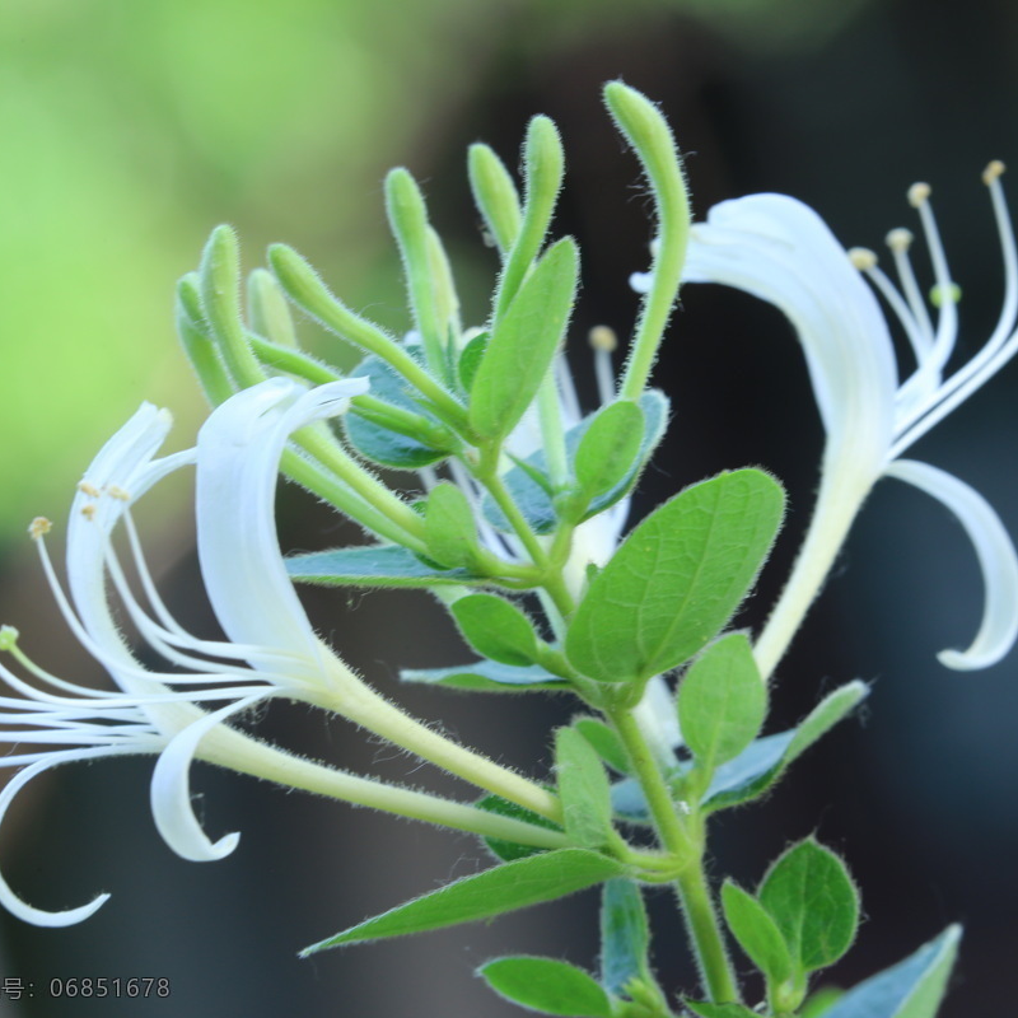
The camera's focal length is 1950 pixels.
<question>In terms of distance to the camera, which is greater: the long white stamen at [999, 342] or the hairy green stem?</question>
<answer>the long white stamen</answer>
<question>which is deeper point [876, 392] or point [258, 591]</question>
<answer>point [876, 392]</answer>
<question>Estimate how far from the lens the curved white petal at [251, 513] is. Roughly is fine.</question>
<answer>9 centimeters</answer>
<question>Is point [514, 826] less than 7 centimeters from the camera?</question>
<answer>no</answer>
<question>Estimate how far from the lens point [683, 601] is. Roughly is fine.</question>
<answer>9 centimeters</answer>
